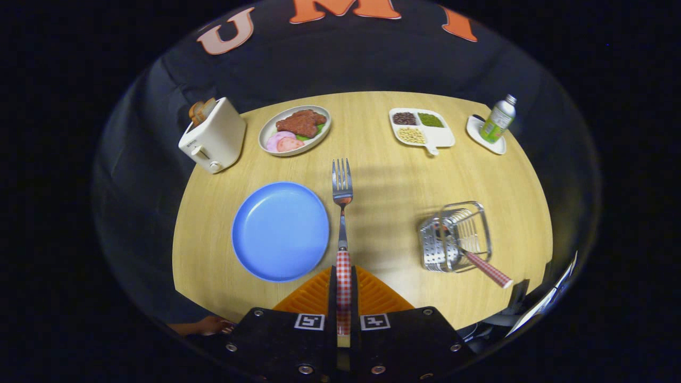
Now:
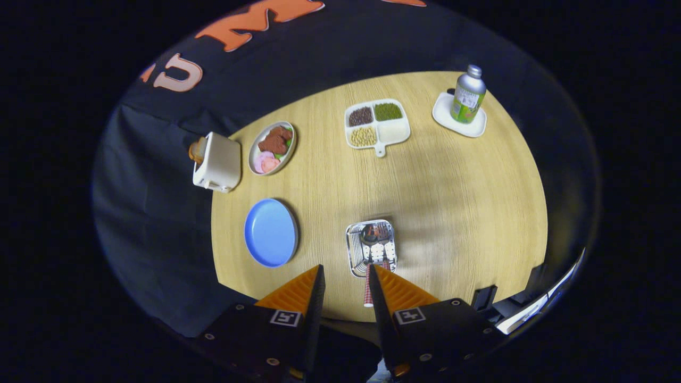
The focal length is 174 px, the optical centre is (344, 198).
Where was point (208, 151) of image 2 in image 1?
[214, 113]
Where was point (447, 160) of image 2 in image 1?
[483, 169]
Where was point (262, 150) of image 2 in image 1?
[279, 129]
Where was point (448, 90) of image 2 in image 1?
[473, 115]
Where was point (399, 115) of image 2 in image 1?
[441, 125]
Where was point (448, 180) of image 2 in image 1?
[486, 185]
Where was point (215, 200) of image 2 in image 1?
[193, 180]
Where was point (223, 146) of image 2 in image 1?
[231, 114]
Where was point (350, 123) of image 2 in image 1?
[396, 122]
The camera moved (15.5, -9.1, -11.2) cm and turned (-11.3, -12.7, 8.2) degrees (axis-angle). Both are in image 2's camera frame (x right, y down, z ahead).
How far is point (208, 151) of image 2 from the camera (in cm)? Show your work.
Same point in image 1: (214, 113)
Lens distortion: too large to triangulate
Estimated depth: about 42.0 cm
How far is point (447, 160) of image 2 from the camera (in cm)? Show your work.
Same point in image 1: (483, 169)
Lens distortion: too large to triangulate
Estimated depth: about 32.4 cm
